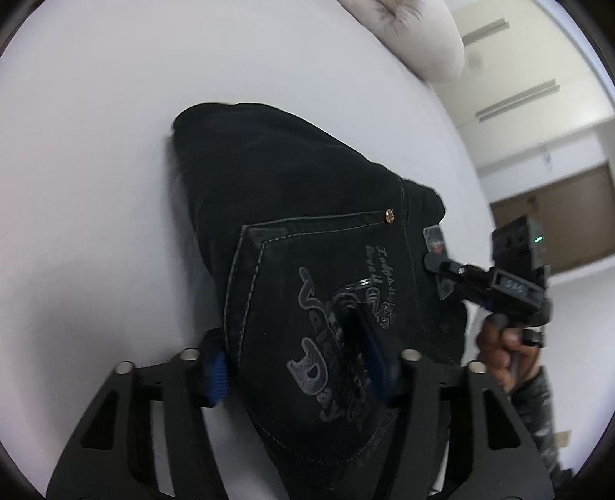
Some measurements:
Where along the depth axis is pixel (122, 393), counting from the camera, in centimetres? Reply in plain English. The camera depth at pixel (122, 393) is 5.0 centimetres.
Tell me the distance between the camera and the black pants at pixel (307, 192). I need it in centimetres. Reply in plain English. Along the camera's viewing axis, the black pants at pixel (307, 192) are 12.0 centimetres out.
